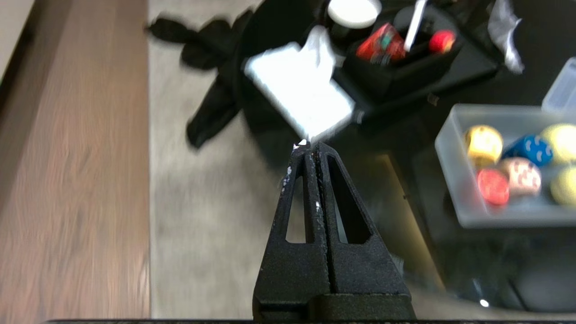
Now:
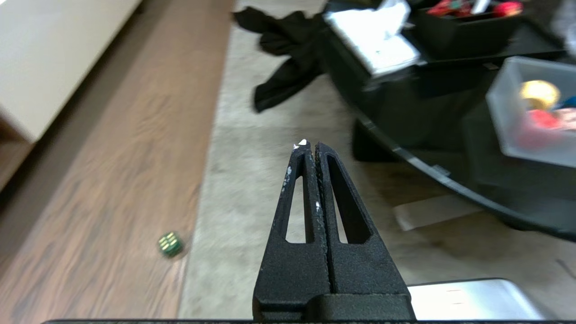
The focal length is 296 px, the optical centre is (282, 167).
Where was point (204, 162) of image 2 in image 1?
[146, 224]
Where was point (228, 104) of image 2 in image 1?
[161, 144]
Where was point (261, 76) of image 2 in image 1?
[191, 102]
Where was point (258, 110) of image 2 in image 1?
[196, 148]
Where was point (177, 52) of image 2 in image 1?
[88, 87]
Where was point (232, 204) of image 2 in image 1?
[188, 269]
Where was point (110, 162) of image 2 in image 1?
[33, 249]
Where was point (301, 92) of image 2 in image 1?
[240, 113]
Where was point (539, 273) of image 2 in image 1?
hidden
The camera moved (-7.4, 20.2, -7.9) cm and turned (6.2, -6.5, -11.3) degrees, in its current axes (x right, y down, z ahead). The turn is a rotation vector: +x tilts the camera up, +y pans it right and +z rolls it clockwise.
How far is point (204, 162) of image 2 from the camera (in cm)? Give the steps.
In image 1: (146, 224)
Lens distortion: small
Without the rotation = (146, 224) rotated by (-6.2, 6.5, 11.3) degrees = (171, 230)
Disparity in y = 230 - 162 = 68 px
Pixels from centre = 230 - 167 = 63 px
Depth = (focal length × move down - pixels from centre × move ahead) / disparity = (296 × 20.2 - 63 × (-7.9)) / 68 = (5979.2 - (-497.7)) / 68 = 6476.9 / 68 = 95.2 cm
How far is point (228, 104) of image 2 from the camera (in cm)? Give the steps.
In image 1: (161, 144)
Lens distortion: small
Without the rotation = (161, 144) rotated by (-6.2, 6.5, 11.3) degrees = (202, 157)
Disparity in y = 157 - 104 = 53 px
Pixels from centre = 157 - 167 = -10 px
Depth = (focal length × move down - pixels from centre × move ahead) / disparity = (296 × 20.2 - (-10) × (-7.9)) / 53 = (5979.2 - 79) / 53 = 5900.2 / 53 = 111.3 cm
